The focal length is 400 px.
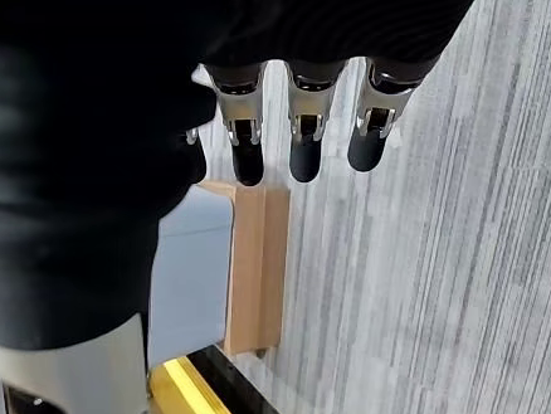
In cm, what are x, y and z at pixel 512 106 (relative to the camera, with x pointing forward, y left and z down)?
(45.9, -27.1, -11.4)

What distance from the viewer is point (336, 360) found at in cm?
72.6

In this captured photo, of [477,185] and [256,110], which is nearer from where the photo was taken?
[256,110]

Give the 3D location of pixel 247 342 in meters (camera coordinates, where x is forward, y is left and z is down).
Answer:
(0.835, 0.061, 0.291)

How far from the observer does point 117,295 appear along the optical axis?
0.060m

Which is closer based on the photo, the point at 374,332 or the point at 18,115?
the point at 18,115

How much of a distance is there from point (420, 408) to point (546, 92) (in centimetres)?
46.6

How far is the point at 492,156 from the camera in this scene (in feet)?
1.575

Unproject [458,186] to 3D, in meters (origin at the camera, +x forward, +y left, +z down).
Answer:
(0.515, -0.238, -0.026)

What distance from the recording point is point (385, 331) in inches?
24.81

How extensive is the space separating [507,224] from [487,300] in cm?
10.2

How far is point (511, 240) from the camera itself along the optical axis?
0.470 meters

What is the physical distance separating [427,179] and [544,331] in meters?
0.234

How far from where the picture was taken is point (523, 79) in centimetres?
44.8

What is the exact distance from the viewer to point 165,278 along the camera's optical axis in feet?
2.376

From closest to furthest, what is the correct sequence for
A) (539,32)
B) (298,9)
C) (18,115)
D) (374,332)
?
(18,115) < (298,9) < (539,32) < (374,332)

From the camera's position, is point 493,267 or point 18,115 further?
point 493,267

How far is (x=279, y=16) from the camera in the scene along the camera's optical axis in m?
0.070

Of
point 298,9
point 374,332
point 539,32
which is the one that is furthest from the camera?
point 374,332

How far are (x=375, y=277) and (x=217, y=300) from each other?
328 mm

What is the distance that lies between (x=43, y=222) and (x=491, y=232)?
52.9cm

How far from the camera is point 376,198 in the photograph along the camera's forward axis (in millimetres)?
623

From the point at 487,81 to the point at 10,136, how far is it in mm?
533
